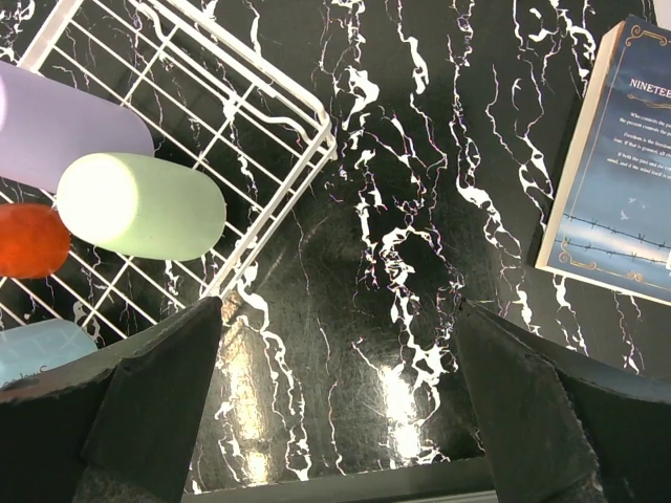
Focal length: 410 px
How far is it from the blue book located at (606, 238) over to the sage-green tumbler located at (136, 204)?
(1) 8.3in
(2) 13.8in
2
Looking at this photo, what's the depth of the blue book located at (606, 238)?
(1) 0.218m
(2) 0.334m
2
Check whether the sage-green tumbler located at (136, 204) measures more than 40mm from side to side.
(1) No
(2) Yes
2
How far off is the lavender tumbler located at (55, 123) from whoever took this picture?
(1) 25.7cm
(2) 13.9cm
1
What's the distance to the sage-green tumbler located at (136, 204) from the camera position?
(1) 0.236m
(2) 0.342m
1
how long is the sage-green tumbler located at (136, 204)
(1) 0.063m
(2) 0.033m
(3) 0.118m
3
